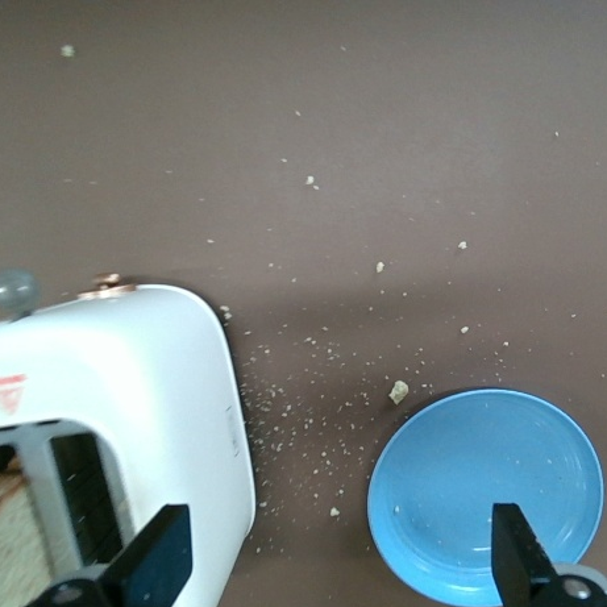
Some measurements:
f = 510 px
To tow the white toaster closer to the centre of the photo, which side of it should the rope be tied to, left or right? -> right
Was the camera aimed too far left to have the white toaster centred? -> no
